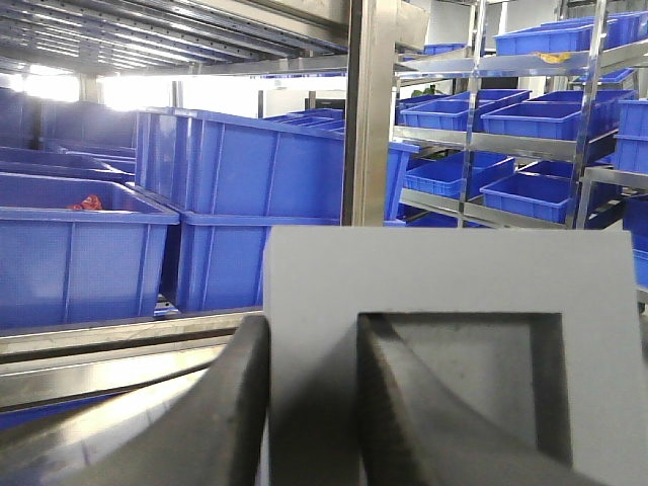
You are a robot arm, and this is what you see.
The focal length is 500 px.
camera range to the spot at 574,359	114 mm.
camera range gap the spot at 142,312 over the spot at 32,447	215 mm.
nearer item, the spot at 63,359 vs the spot at 255,323	The spot at 255,323.
depth to the spot at 98,247	702 mm.
viewer distance to the spot at 152,447	66 mm.
distance from the spot at 152,447 to the spot at 63,359	654 mm.
